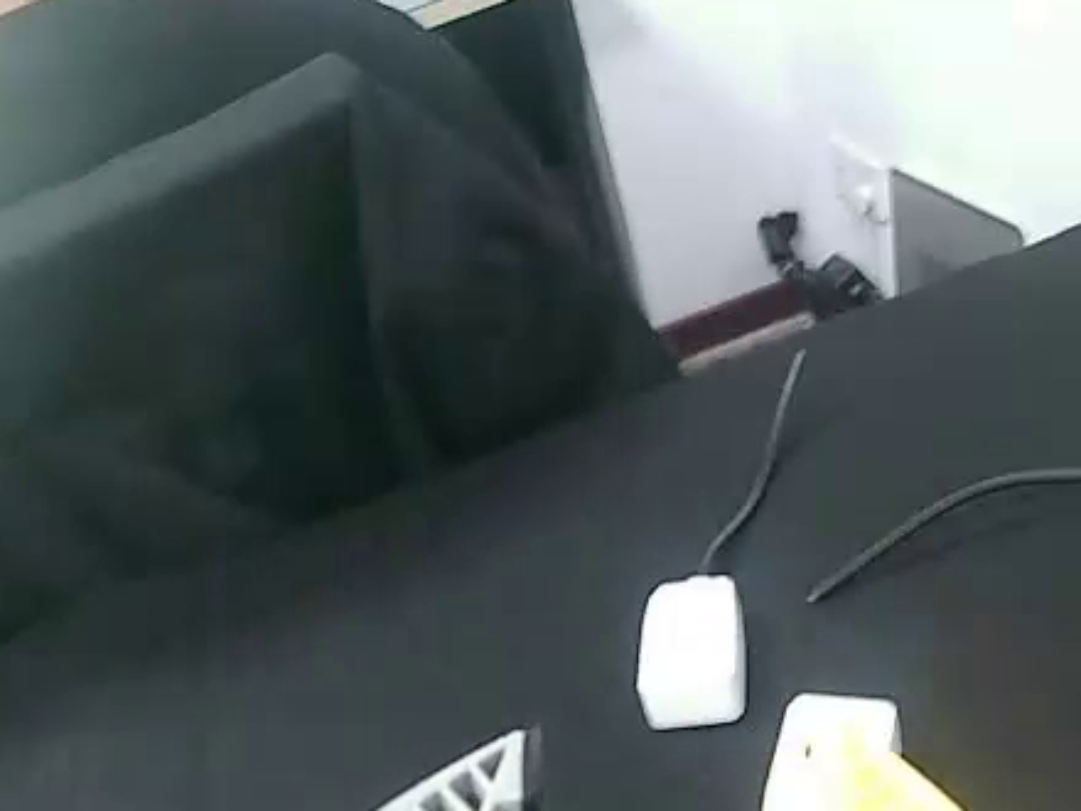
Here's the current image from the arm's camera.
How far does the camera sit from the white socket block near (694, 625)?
approximately 34.3 cm
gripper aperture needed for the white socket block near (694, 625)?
approximately 3.2 cm
